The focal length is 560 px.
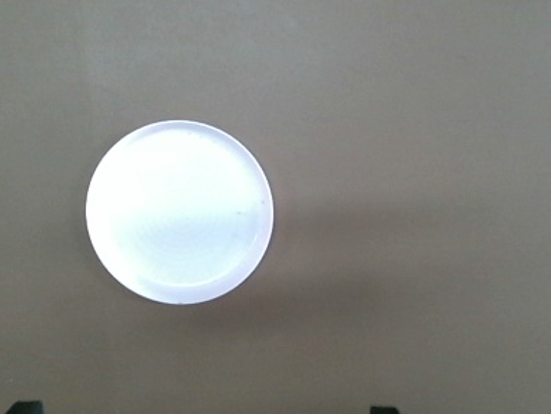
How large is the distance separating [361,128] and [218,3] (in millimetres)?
185

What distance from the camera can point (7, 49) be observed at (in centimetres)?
52.6

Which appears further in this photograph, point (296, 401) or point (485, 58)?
point (296, 401)

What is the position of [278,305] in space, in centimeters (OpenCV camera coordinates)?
(0.2, 10.5, 58.5)

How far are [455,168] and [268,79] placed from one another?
211 millimetres

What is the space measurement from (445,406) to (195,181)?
0.370 m

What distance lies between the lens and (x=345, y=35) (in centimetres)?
54.6

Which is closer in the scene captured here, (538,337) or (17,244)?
(17,244)

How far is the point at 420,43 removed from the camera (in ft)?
1.813

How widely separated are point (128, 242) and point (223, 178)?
0.118 metres

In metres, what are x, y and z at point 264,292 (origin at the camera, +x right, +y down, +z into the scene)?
(-0.013, 0.091, 0.582)

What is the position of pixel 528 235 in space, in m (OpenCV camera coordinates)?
(0.265, 0.030, 0.592)

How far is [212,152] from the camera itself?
0.551 meters

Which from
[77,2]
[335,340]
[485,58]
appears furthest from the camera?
[335,340]

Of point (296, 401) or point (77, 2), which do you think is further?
point (296, 401)

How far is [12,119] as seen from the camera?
536 mm

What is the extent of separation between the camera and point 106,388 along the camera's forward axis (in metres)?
0.587

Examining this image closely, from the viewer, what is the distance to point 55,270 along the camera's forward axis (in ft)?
1.847

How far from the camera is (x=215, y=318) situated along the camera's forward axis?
1.910ft

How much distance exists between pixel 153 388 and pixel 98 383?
0.061 m

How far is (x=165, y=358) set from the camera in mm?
586

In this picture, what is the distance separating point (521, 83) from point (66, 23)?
0.452 metres

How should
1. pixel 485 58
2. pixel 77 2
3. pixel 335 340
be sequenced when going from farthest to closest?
pixel 335 340, pixel 485 58, pixel 77 2
